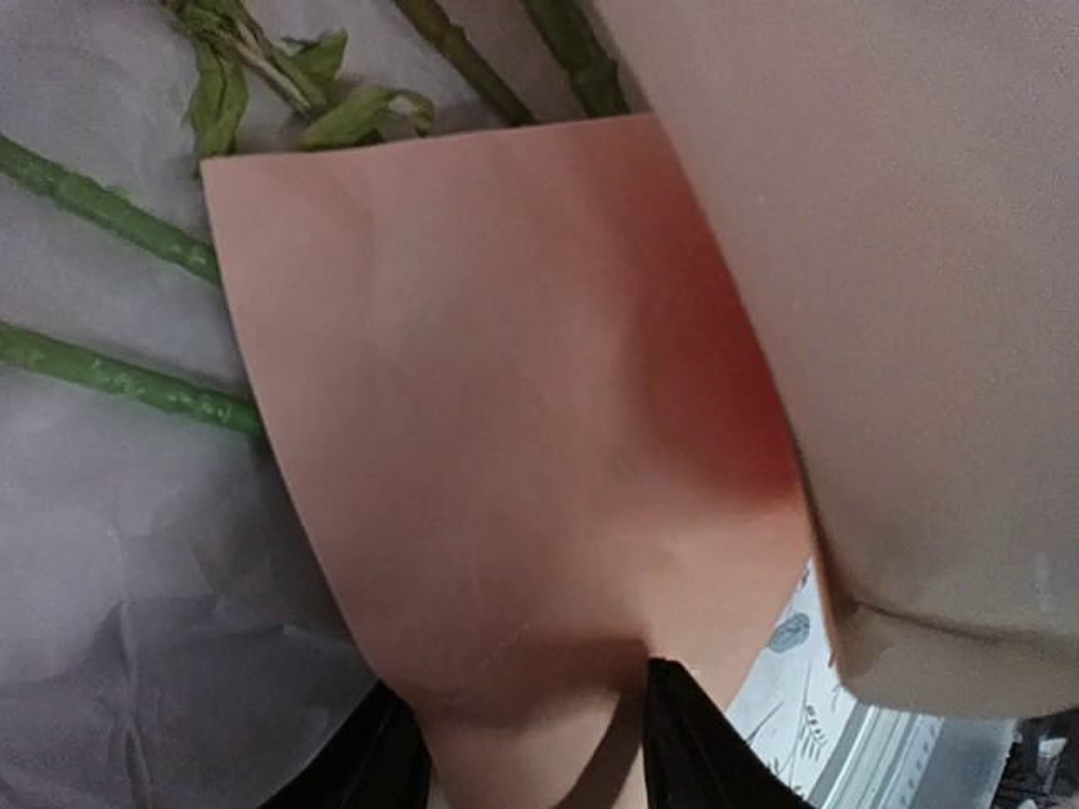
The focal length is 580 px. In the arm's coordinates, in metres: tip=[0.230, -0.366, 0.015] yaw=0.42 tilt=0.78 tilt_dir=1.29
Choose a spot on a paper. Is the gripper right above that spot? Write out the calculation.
Paper: pixel (515, 391)
Where the gripper would land: (536, 687)
Gap right in the picture ≈ -0.004 m
Gap up in the picture ≈ 0.053 m
Picture right, in the arm's axes = (cos(yaw), sin(yaw)) = (cos(0.42), sin(0.42)) = (0.913, 0.408)
Picture up, in the arm's axes = (-sin(yaw), cos(yaw)) = (-0.408, 0.913)
Move = gap right × picture right + gap up × picture up = -0.004 × (0.913, 0.408) + 0.053 × (-0.408, 0.913) = (-0.025, 0.047) m
Goal = tip + move = (0.230, -0.366) + (-0.025, 0.047) = (0.205, -0.319) m
Distance to move = √((-0.025)² + 0.047²) = 0.053 m
Lined up (within 0.02 m)? 0.053 ≥ 0.02, so no
